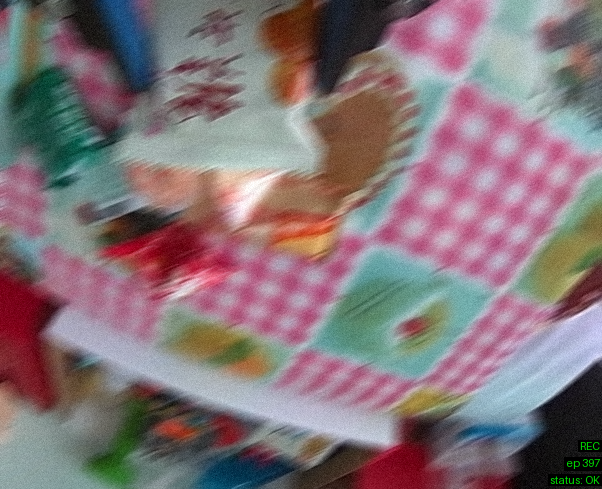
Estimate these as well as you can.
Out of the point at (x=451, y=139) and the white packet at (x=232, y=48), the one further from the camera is the point at (x=451, y=139).
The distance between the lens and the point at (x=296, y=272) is 305 mm.
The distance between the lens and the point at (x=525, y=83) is 199 mm.
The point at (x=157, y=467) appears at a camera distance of 575 mm.
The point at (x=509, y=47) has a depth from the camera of 188 mm.
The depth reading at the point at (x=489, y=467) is 444 mm.
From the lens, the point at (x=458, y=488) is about 503 mm away.
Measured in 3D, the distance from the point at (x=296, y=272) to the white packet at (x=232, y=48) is 217 mm.
